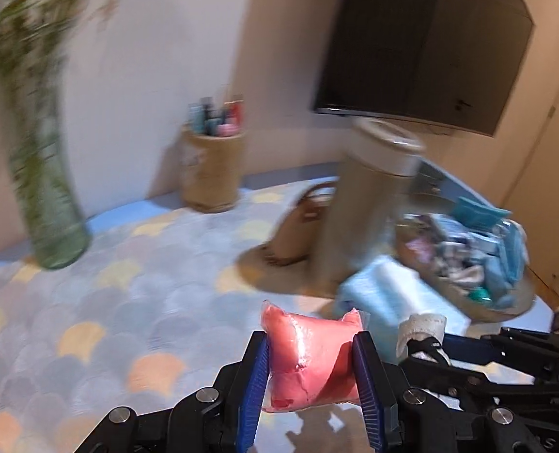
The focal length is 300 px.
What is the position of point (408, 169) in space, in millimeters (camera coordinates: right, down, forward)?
(109, -52, 236)

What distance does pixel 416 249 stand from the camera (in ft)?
1.175

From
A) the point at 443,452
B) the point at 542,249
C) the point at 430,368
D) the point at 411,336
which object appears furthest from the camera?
the point at 542,249

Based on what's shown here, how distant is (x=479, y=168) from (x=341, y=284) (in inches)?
57.50

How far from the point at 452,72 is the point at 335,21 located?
378 mm

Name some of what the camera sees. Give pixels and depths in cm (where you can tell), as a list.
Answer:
- pen holder [210,172]: 39.0 cm
- pale blue packet [375,293]: 27.5 cm
- pink soft pouch [312,365]: 10.4 cm
- round basket [506,307]
- small tan bag [298,230]: 33.6 cm
- tall beige cylinder [370,201]: 26.2 cm

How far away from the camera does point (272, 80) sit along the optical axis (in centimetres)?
44.6

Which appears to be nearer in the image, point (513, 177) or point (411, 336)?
point (411, 336)

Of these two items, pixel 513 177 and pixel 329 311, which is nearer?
pixel 329 311

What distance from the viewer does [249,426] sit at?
71 millimetres

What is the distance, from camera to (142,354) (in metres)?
0.239

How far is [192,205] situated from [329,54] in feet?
0.957

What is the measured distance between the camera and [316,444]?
0.199m

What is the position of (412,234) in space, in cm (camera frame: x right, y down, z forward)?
(18.6, 0.8, 38.7)

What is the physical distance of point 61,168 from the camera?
0.279m

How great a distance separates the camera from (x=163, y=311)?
0.281 meters

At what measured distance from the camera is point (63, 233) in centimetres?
30.8

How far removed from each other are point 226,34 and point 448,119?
0.581 m
